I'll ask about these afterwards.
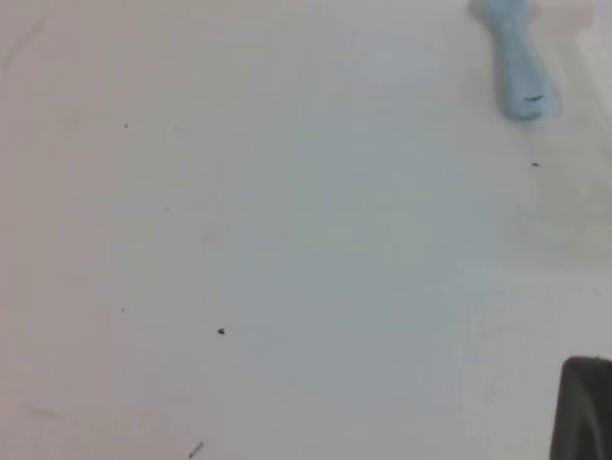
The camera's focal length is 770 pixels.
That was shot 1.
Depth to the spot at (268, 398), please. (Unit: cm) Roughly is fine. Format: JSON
{"estimate_cm": 27}

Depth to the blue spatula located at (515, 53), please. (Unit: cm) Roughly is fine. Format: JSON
{"estimate_cm": 44}

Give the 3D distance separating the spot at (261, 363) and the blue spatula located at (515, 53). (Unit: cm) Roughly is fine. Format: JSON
{"estimate_cm": 26}

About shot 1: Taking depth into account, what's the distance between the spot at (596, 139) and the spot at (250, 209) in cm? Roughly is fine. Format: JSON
{"estimate_cm": 17}

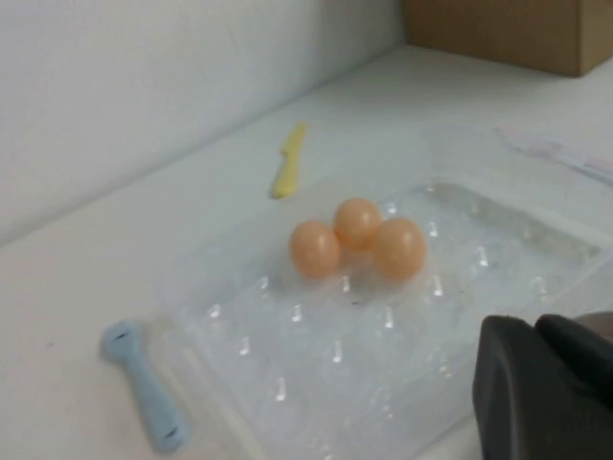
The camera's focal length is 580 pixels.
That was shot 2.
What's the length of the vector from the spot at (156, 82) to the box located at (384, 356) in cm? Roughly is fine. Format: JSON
{"estimate_cm": 50}

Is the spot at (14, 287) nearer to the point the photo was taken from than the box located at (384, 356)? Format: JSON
{"estimate": false}

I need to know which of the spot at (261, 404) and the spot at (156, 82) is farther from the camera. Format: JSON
{"estimate": "spot at (156, 82)"}

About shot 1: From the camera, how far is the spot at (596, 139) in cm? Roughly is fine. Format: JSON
{"estimate_cm": 37}

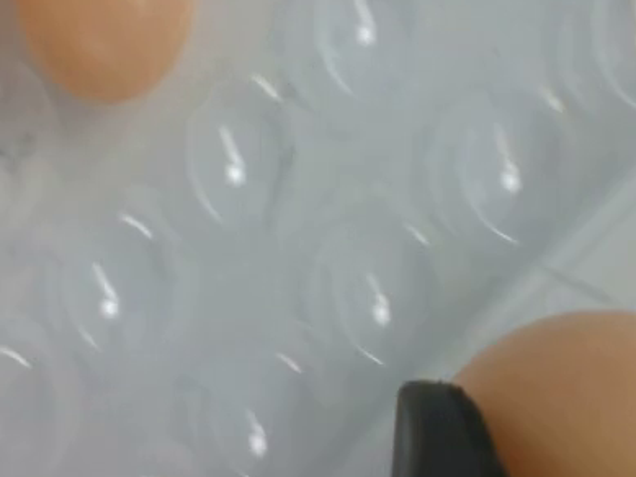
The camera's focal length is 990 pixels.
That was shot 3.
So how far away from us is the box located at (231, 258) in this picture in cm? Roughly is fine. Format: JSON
{"estimate_cm": 26}

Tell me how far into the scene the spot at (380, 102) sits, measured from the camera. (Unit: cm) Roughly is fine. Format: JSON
{"estimate_cm": 26}

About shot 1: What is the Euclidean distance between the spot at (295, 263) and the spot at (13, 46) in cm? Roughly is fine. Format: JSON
{"estimate_cm": 28}

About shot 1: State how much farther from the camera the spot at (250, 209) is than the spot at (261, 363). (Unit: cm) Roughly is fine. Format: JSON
{"estimate_cm": 7}

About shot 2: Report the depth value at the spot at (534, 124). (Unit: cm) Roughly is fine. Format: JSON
{"estimate_cm": 62}

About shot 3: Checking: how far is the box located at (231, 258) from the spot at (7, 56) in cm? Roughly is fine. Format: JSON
{"estimate_cm": 8}

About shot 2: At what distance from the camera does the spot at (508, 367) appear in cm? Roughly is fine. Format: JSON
{"estimate_cm": 10}

